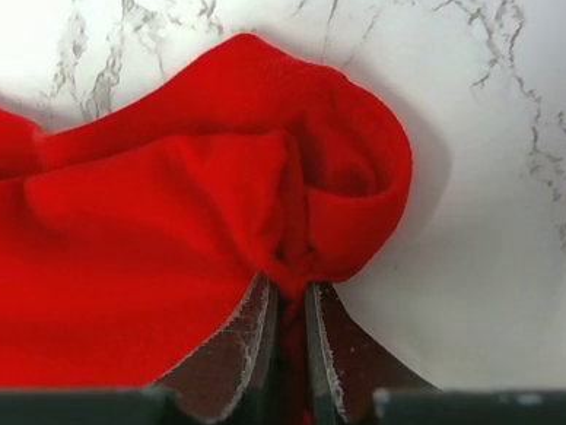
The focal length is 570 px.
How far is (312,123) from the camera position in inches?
5.80

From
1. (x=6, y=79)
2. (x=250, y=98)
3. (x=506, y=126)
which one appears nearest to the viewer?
(x=506, y=126)

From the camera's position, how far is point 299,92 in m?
0.15

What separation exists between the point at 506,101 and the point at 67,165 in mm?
130

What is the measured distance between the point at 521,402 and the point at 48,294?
16.2cm

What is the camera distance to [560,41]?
122mm

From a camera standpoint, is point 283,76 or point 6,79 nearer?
point 283,76

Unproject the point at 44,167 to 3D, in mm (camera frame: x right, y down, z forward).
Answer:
(-77, -15, 186)

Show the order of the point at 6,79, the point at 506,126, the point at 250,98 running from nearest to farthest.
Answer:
1. the point at 506,126
2. the point at 250,98
3. the point at 6,79

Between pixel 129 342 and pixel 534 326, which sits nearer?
pixel 534 326

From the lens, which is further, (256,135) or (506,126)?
(256,135)

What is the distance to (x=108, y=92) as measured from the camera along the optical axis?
176mm

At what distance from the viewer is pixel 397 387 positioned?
0.253 ft

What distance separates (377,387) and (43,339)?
129 mm

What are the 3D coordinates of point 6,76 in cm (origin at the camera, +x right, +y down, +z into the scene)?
(-9.3, -4.6, 19.3)

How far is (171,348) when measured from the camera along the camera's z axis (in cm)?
16.3

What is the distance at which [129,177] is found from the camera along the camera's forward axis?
0.530ft

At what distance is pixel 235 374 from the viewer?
84mm

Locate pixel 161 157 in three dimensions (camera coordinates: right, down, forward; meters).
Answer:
(-0.034, -0.015, 0.159)

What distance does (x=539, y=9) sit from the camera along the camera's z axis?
0.12 m

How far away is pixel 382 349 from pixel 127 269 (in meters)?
0.09

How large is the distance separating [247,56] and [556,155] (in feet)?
0.26

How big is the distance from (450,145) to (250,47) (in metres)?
0.06
